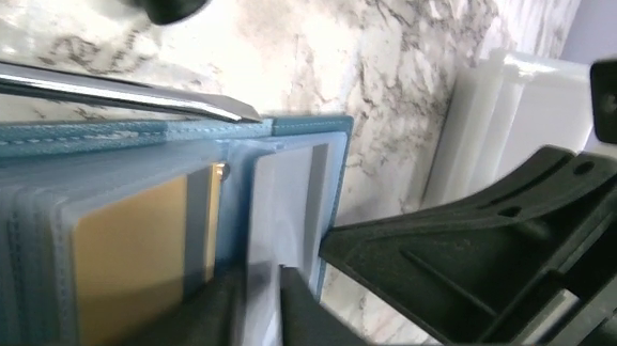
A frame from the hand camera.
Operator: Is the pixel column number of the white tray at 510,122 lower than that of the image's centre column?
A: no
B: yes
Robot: A
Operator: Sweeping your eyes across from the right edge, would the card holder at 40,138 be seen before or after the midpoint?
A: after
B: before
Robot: A
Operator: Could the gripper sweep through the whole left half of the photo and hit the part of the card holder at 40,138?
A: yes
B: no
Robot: A
